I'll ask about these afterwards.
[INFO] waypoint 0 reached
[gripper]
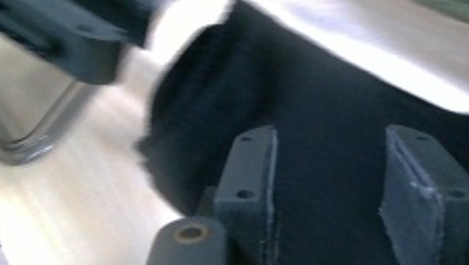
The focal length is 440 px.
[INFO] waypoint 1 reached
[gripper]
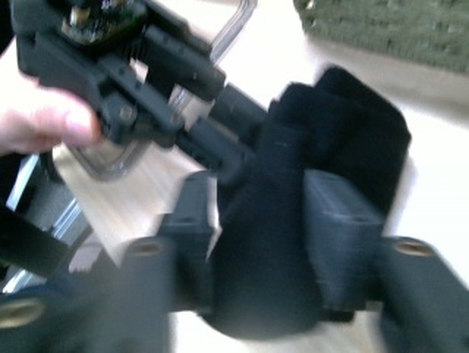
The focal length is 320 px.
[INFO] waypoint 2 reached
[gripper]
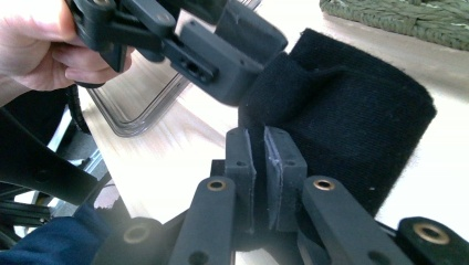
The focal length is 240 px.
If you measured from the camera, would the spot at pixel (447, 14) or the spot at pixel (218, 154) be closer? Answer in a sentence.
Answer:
Looking at the spot at pixel (447, 14) and the spot at pixel (218, 154), the camera sits closer to the spot at pixel (447, 14).
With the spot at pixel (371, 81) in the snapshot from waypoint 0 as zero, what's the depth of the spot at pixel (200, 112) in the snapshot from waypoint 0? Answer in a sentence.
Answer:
The distance from the camera to the spot at pixel (200, 112) in the snapshot from waypoint 0 exceeds that to the spot at pixel (371, 81) in the snapshot from waypoint 0 by 0.025 meters.
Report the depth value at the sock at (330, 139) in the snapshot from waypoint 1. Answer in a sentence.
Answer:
Seen from the camera, the sock at (330, 139) in the snapshot from waypoint 1 lies at a depth of 0.100 meters.
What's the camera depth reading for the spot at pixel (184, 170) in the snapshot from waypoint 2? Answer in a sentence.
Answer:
The spot at pixel (184, 170) in the snapshot from waypoint 2 has a depth from the camera of 0.166 meters.
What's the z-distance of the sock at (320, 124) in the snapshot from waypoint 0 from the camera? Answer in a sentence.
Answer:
From the lens, the sock at (320, 124) in the snapshot from waypoint 0 is about 0.150 meters away.
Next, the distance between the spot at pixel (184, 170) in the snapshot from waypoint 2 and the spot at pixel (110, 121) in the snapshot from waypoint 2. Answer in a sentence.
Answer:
Between the spot at pixel (184, 170) in the snapshot from waypoint 2 and the spot at pixel (110, 121) in the snapshot from waypoint 2, the distance is 0.103 meters.
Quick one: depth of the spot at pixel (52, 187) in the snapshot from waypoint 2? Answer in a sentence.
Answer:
Looking through the camera, the spot at pixel (52, 187) in the snapshot from waypoint 2 is about 0.413 meters away.
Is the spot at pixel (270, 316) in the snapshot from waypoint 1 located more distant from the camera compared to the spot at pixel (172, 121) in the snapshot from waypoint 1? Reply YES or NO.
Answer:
NO.
